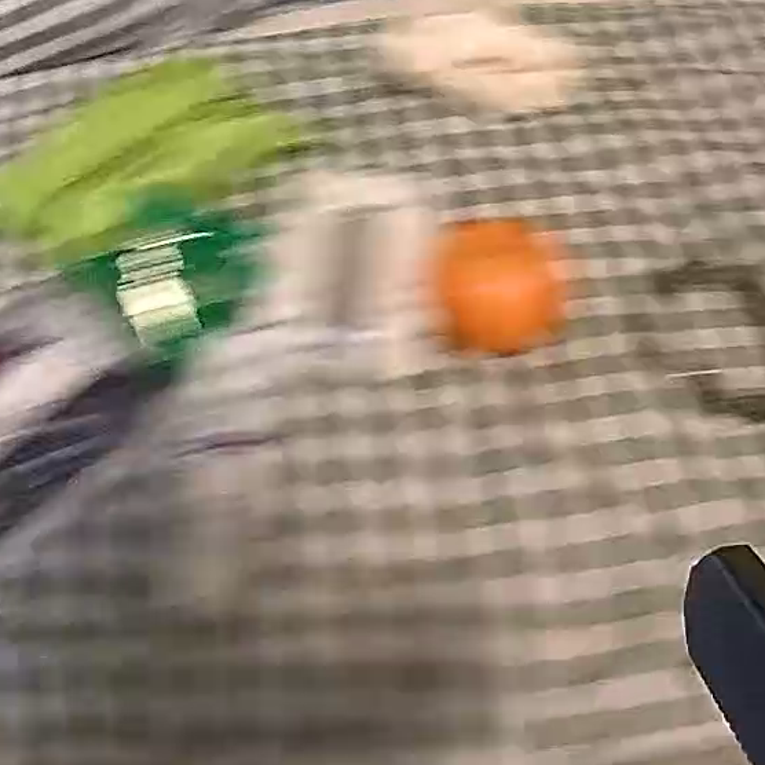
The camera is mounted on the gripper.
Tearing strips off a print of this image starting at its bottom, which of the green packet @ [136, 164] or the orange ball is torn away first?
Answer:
The orange ball
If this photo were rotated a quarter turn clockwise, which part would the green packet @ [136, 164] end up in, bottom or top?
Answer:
Top
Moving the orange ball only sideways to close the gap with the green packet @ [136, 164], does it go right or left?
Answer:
Left
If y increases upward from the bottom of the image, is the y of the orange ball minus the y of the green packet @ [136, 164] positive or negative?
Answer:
Negative
